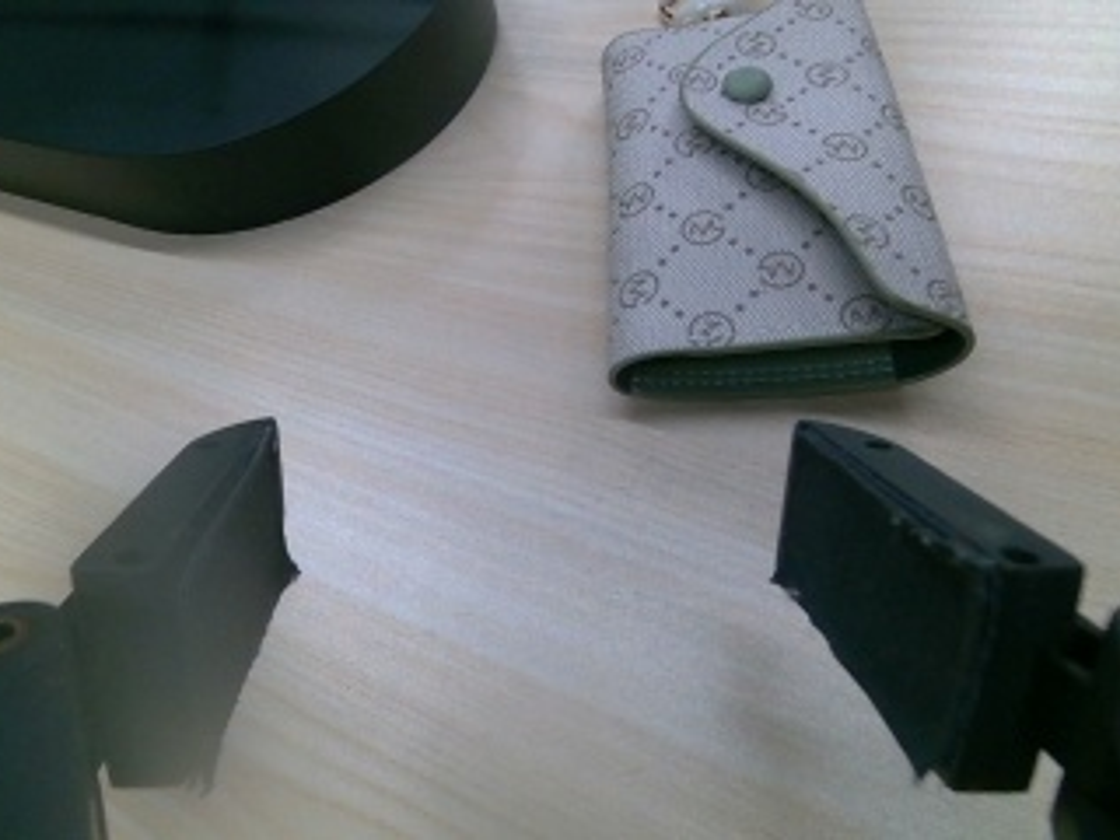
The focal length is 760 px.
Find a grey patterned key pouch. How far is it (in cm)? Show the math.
Pixel: (771, 194)
Endpoints: (609, 199), (924, 191)
Apparent size = sqrt((924 - 609)^2 + (199 - 191)^2) = 315 px
True size ≈ 6.1 cm
Distance from the camera = focal length * true size / apparent size = 760 * 6.1 / 315 = 14.7 cm
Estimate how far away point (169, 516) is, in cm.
7.4
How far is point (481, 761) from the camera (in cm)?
13.3
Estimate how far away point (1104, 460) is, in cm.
13.5
